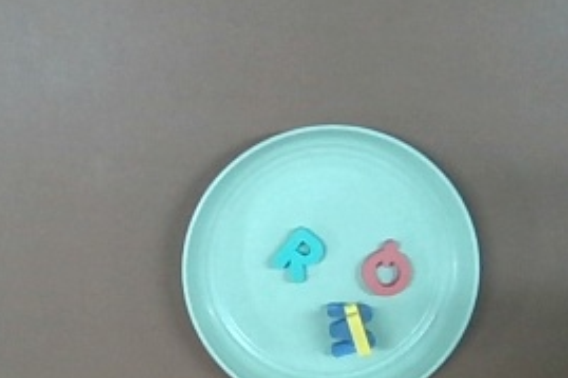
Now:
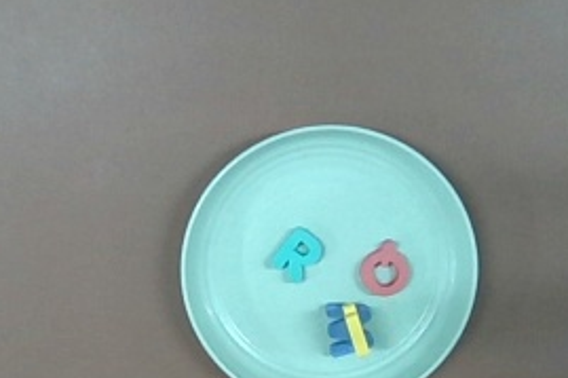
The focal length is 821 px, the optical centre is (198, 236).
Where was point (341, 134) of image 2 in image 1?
[343, 134]
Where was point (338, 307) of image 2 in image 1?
[340, 307]
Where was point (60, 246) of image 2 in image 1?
[61, 245]
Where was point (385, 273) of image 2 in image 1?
[386, 273]
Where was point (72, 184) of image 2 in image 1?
[74, 184]
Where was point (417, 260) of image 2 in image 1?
[418, 260]
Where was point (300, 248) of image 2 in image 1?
[302, 247]
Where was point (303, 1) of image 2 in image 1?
[305, 0]
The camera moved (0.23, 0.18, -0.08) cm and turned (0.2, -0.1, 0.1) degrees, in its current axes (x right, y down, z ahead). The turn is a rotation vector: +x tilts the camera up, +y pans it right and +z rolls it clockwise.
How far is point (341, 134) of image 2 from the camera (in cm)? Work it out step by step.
In image 1: (343, 134)
Lens distortion: small
Without the rotation = (343, 134) rotated by (-0.2, 0.1, -0.1) degrees = (344, 137)
Disparity in x = 344 − 341 = 3 px, too small to triangulate
Depth by eye ≈ 54.2 cm
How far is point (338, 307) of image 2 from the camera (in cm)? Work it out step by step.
In image 1: (340, 307)
Lens distortion: small
Without the rotation = (340, 307) rotated by (-0.2, 0.1, -0.1) degrees = (342, 310)
Disparity in x = 342 − 338 = 4 px, too small to triangulate
Depth by eye ≈ 57.5 cm
